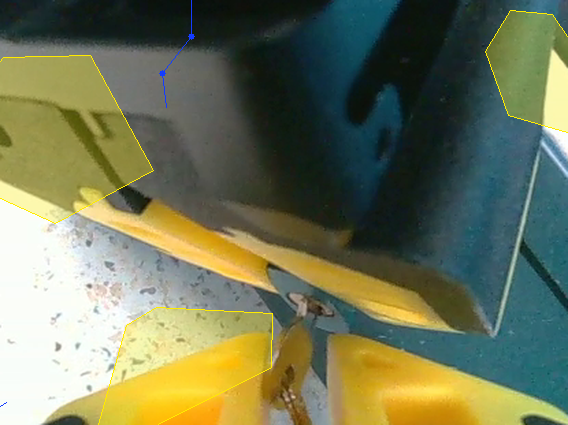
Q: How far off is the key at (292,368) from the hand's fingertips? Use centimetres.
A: 0.2 cm
